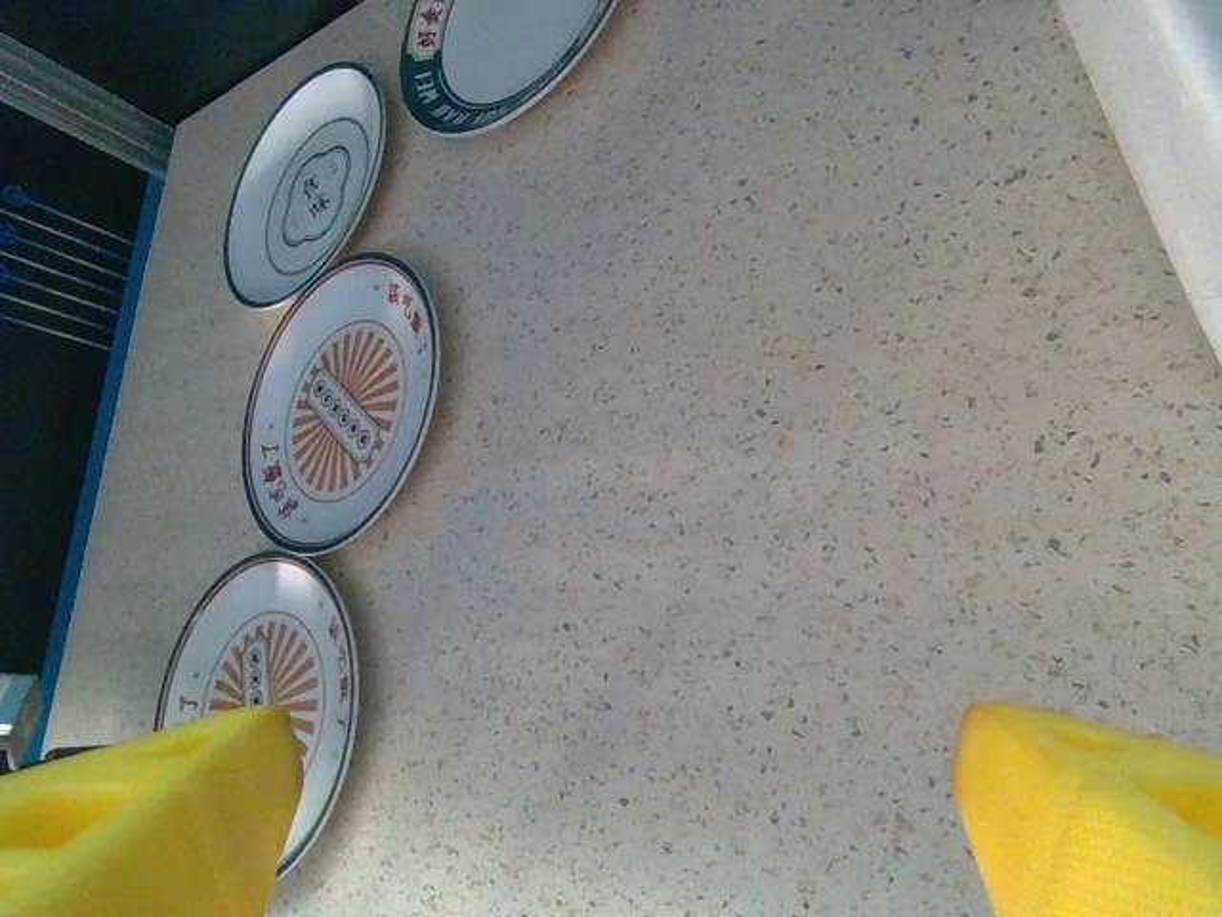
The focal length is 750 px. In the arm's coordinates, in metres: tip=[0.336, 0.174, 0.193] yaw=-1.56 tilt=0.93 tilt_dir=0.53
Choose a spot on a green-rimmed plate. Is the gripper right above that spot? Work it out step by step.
Green-rimmed plate: at (503, 41)
Spot straight below the gripper: (941, 715)
Gap right in the image ≈ -0.186 m
Gap up in the image ≈ 0.373 m
Image right, in the arm's axes = (cos(yaw), sin(yaw)) = (cos(-1.56), sin(-1.56)) = (0.011, -1.000)
Image up, in the arm's axes = (-sin(yaw), cos(yaw)) = (1.000, 0.011)
Move = gap right · image right + gap up · image up = -0.186 · (0.011, -1.000) + 0.373 · (1.000, 0.011) = (0.371, 0.190) m
Target = tip + move = (0.336, 0.174) + (0.371, 0.190) = (0.707, 0.364) m
Distance to move = √(0.371² + 0.190²) = 0.417 m
Lined up (within 0.02 m)? 0.417 ≥ 0.02, so no
